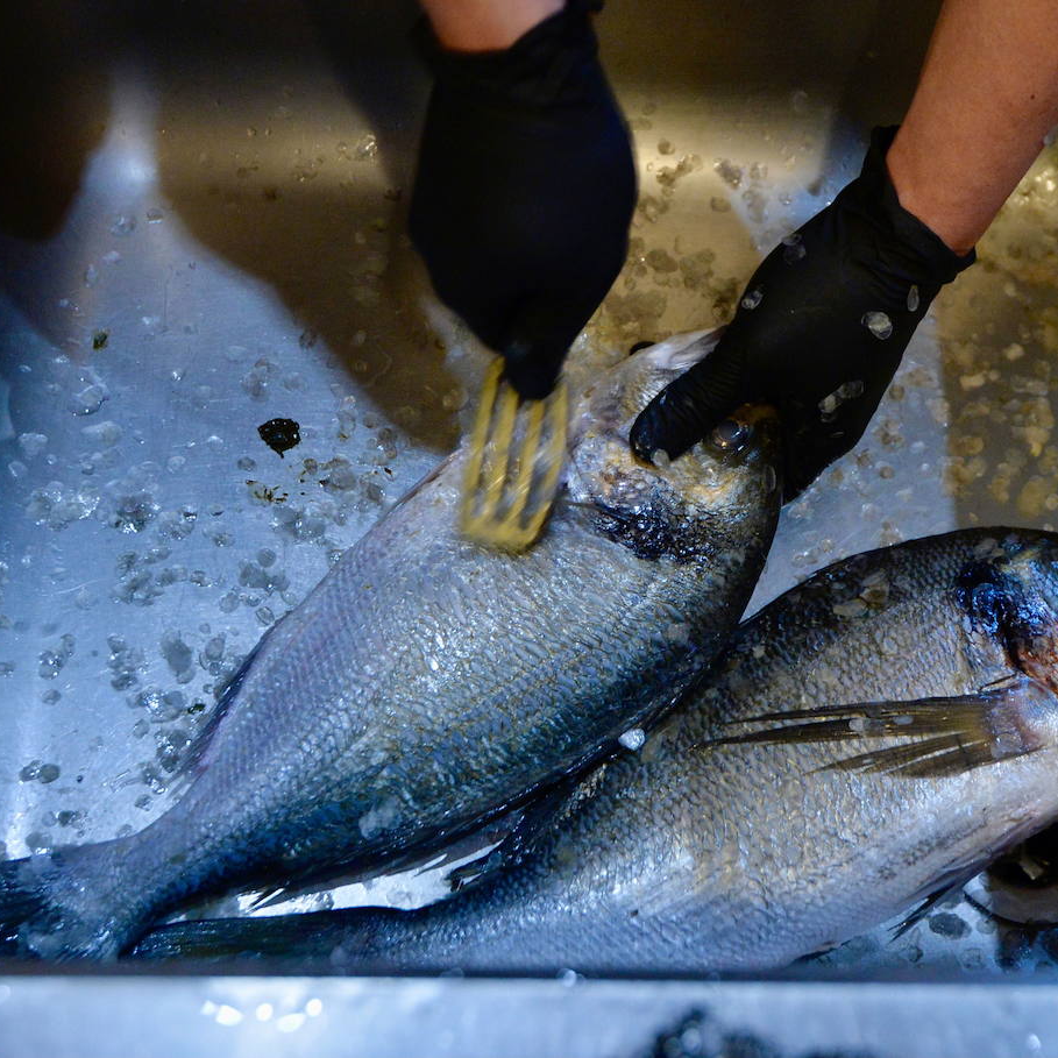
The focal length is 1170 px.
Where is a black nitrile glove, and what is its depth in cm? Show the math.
Pixel: (815, 331)
Endpoints: (652, 459), (914, 218)
Span in the image = √((914 − 652)² + (459 − 218)²) = 356 px
Actual span ≈ 13.5 cm
Distance = focal length × actual span / span in the image = 1170 × 13.5 / 356 = 44.4 cm
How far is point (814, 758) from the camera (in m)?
0.411
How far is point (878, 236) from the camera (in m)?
0.441
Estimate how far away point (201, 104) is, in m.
0.556
